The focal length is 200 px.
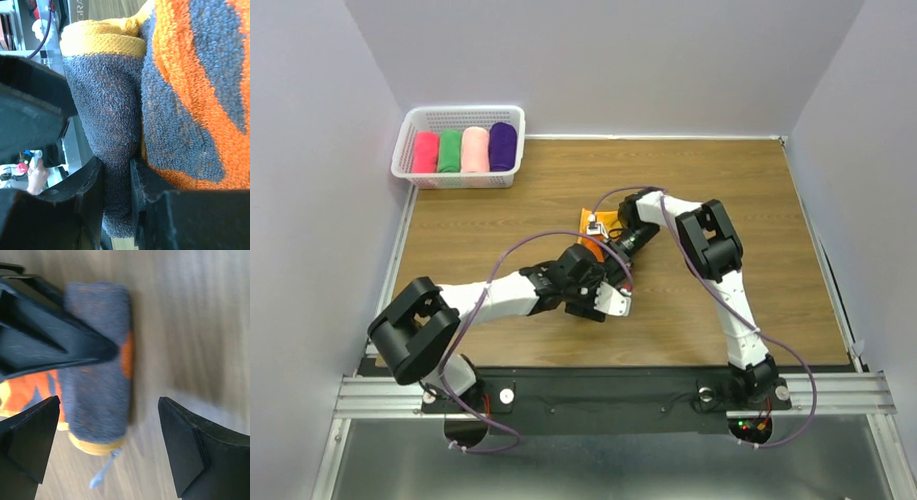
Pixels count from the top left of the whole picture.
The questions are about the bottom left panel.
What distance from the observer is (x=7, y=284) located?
116 mm

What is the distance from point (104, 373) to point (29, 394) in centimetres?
12.5

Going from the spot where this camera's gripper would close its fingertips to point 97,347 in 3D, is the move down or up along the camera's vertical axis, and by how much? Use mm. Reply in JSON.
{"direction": "up", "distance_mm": 38}

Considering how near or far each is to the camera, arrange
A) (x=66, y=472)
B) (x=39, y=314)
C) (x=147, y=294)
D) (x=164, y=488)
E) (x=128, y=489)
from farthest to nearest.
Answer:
(x=66, y=472), (x=128, y=489), (x=164, y=488), (x=147, y=294), (x=39, y=314)

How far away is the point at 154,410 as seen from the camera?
0.581 ft

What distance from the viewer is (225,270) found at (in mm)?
125

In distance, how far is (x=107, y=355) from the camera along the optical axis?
0.147 meters

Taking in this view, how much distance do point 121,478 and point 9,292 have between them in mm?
205

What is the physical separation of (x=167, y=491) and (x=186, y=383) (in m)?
0.116

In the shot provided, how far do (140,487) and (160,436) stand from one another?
0.238 feet

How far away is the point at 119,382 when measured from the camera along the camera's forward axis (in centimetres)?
16.0

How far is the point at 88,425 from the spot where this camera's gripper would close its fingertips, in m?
0.031

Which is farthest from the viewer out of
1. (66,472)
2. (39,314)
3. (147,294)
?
(66,472)

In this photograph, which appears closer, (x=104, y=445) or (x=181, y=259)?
(x=181, y=259)

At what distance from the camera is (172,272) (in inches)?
5.44

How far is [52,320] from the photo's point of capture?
131 mm

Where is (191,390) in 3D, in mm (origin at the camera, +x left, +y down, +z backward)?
(-51, 12, -157)

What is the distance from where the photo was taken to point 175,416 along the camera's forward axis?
0.354 feet

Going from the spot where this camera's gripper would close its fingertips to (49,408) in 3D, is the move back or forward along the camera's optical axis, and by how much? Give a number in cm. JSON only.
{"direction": "back", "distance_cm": 2.3}

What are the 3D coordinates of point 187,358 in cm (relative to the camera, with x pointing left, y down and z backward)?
(-4.5, -1.2, -15.1)

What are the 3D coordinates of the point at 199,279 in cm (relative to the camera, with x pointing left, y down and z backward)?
(-4.8, -6.1, -13.3)

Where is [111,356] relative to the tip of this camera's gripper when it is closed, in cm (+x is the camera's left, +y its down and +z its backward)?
(-0.2, -3.2, -0.1)

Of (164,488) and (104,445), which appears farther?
(164,488)

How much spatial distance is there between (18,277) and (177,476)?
6.27 inches

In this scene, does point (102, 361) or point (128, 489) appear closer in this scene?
point (102, 361)

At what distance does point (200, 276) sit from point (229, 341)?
0.150ft

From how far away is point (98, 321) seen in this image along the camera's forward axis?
147 millimetres
